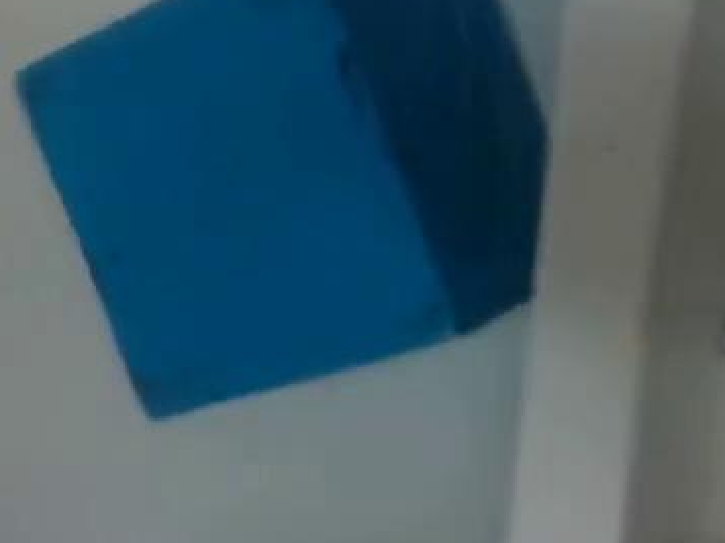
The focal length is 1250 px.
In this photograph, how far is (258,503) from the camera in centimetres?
24.2

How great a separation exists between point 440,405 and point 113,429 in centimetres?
8.3

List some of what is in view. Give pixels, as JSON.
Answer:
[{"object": "blue block", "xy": [282, 174]}]

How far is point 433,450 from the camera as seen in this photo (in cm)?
21.6

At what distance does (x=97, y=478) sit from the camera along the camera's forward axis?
269 millimetres

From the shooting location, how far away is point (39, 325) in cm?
26.9

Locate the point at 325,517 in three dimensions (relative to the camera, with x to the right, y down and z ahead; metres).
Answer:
(-0.007, 0.046, 0.233)

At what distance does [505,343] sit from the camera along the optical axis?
20.4 cm

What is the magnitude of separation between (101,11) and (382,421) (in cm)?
9.7

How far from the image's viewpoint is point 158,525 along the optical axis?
26.0cm

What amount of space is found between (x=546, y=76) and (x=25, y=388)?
0.469 ft

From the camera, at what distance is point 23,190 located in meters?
0.263

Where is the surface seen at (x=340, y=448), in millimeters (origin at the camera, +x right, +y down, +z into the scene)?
(-4, 32, 229)

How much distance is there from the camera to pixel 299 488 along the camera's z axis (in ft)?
0.774

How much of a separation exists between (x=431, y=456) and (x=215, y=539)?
2.29 inches
